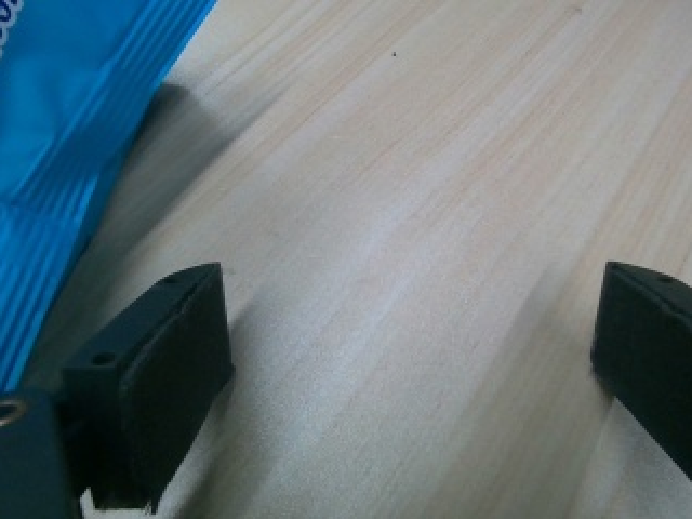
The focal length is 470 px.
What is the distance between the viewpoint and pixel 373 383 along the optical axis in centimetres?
10.0

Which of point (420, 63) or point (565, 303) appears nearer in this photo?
point (565, 303)

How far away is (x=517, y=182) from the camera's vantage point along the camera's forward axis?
125mm

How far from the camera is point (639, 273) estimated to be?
8.0 cm

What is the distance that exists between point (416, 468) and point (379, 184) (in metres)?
0.07

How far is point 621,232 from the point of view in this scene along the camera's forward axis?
0.12m

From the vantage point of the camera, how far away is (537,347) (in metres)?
0.10

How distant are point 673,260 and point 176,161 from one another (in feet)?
0.43

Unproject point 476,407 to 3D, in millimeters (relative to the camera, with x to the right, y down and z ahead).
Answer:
(28, 31, 97)

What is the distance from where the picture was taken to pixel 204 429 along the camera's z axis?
0.10 metres

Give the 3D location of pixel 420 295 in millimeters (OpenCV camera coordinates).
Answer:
(18, 8, 110)

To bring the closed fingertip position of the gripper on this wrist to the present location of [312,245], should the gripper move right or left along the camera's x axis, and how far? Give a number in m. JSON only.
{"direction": "left", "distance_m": 0.023}

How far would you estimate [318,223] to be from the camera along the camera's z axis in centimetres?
12.0

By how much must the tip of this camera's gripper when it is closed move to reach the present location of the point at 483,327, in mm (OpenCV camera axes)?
(17, 8, -8)

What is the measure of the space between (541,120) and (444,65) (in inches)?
1.40

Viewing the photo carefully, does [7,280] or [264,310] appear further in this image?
[264,310]

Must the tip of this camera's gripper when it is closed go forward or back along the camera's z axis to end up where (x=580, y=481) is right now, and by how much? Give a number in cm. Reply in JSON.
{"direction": "back", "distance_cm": 2.3}

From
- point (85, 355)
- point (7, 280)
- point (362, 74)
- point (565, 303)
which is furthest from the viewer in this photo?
point (362, 74)

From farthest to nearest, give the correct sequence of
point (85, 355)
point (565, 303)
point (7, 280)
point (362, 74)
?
1. point (362, 74)
2. point (565, 303)
3. point (7, 280)
4. point (85, 355)

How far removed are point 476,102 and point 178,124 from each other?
0.290 ft

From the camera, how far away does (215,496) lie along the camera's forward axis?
0.09 m

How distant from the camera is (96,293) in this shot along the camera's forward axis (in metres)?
0.11

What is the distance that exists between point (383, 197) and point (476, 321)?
0.04m

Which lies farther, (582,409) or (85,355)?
(582,409)

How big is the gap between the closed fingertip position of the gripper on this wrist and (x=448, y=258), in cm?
1.3

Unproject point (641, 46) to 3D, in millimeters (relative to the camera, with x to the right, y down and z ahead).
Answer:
(98, -70, 150)

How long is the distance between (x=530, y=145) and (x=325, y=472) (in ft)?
0.33
